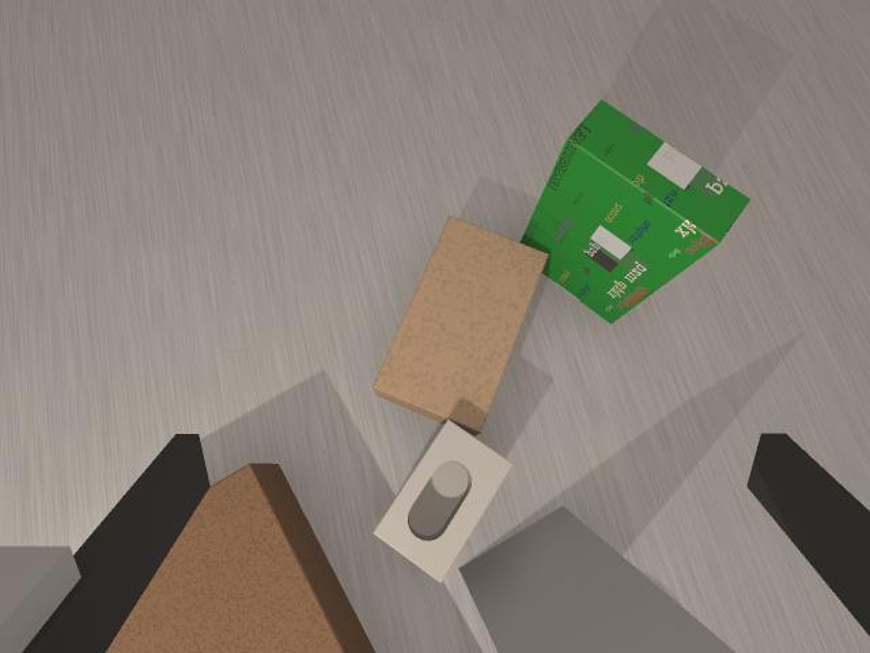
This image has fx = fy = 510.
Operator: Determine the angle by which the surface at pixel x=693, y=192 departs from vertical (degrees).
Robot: 90
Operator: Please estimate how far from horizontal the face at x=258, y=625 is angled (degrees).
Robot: 0
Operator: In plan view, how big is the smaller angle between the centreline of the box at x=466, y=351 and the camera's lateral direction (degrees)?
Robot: 68
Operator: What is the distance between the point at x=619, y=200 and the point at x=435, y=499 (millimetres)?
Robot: 190
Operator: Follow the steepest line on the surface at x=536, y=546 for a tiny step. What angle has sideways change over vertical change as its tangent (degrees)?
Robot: 19
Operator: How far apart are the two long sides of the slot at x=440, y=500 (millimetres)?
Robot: 22
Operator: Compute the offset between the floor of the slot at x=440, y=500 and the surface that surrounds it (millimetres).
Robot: 22
